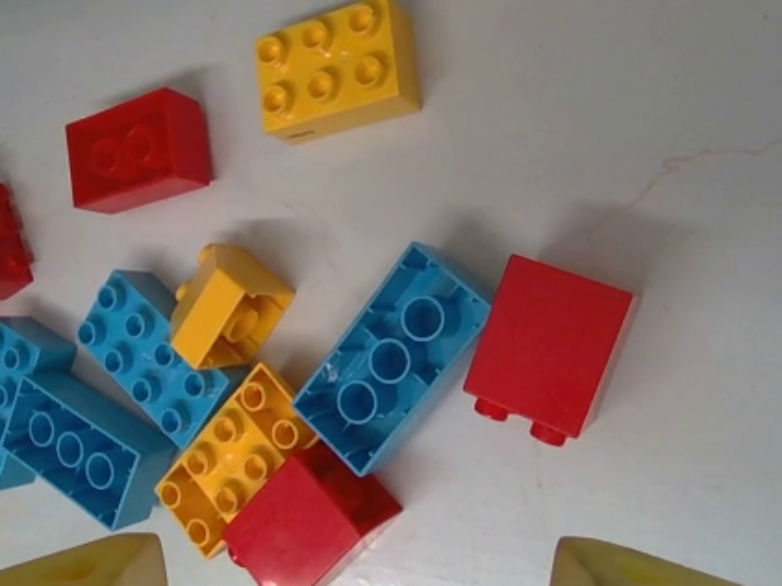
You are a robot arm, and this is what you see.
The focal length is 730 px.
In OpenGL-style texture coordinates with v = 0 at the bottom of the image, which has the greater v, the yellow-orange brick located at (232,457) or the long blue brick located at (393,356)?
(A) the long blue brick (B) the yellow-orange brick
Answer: A
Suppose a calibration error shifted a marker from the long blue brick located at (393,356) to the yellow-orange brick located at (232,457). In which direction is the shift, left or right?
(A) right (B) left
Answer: B
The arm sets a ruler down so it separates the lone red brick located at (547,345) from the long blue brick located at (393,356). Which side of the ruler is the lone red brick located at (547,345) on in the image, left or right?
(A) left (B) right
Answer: B
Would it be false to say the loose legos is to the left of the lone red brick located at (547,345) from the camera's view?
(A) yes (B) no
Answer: B
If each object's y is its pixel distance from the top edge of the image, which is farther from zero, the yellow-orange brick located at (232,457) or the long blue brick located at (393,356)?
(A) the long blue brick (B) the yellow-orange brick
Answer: B
